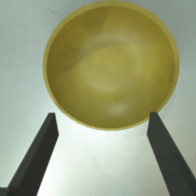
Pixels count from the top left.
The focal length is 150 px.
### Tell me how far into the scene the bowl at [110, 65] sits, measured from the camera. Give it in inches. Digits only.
5.4

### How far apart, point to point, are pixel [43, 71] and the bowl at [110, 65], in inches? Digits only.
2.3

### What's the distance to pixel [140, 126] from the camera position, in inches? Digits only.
6.8

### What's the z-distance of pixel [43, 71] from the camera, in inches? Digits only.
4.6

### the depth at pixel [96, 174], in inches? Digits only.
8.7

